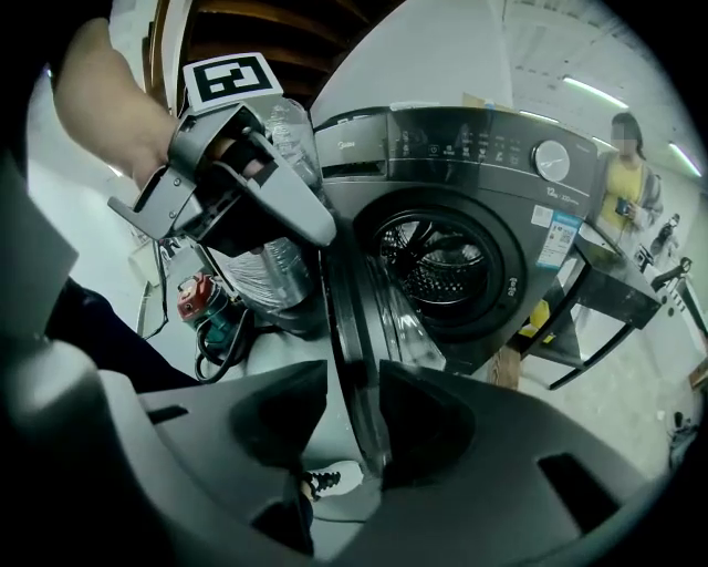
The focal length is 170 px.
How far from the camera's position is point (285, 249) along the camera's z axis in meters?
0.625

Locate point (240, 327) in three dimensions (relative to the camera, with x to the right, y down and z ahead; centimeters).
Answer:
(-52.5, 21.3, 66.7)

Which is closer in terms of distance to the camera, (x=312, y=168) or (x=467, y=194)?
(x=467, y=194)

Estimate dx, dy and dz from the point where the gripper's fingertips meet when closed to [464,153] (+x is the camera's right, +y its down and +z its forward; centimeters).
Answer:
(18.7, -26.3, 9.7)

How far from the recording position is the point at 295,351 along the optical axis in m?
0.839

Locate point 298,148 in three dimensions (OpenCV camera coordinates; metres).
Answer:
(-0.218, -0.515, 0.530)

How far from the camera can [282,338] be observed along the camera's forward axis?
0.903 meters

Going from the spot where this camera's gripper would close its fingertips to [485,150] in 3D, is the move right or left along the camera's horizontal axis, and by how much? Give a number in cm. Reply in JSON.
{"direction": "right", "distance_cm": 21.6}

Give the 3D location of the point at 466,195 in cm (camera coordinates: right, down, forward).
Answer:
(19.9, -15.3, 24.4)

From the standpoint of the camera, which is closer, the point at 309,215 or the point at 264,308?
the point at 309,215

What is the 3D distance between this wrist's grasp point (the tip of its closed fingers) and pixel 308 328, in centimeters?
80.2

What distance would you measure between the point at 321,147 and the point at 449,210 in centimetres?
33.7

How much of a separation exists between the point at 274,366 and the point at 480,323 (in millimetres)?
941

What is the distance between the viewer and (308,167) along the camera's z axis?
1.984ft

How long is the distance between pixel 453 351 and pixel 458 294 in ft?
0.706

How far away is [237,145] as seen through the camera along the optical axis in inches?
3.20

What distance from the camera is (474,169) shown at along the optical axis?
21.0 centimetres

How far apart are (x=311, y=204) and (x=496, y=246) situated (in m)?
0.349

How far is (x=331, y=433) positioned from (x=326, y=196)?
879 mm

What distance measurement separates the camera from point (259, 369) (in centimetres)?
78.0

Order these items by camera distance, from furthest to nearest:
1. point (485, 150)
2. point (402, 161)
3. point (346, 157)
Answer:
point (346, 157) → point (402, 161) → point (485, 150)

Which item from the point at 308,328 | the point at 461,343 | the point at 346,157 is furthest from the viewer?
the point at 308,328

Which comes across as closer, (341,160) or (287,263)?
(341,160)

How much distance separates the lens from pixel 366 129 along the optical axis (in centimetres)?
26.2

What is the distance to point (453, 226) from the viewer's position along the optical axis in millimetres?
301

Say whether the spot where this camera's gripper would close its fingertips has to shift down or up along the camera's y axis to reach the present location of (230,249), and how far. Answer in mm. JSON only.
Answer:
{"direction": "up", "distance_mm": 86}

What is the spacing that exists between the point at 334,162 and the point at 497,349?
728 mm
